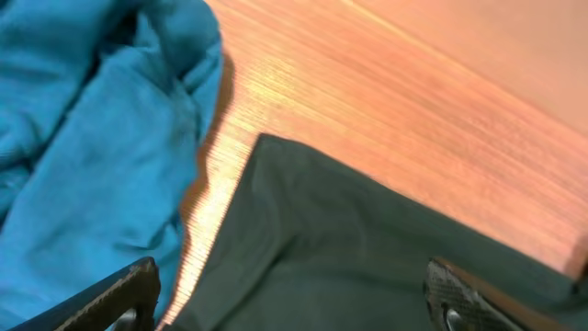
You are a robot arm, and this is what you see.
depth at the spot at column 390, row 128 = 32 cm.
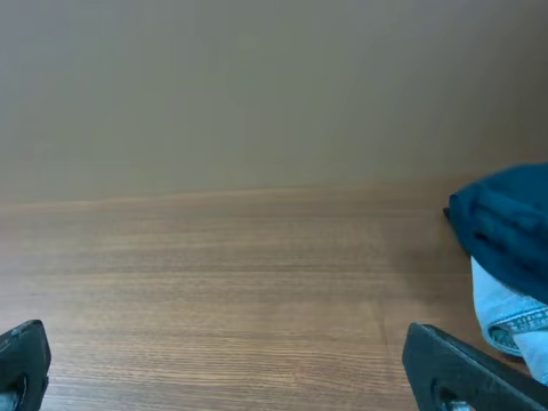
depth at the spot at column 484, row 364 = 7 cm.
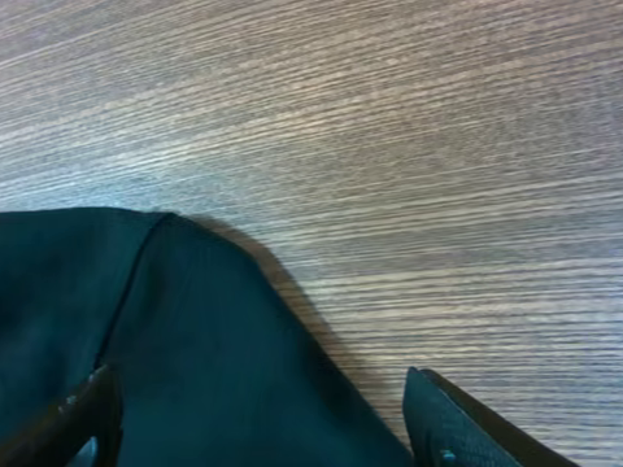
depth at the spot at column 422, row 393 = 9 cm.
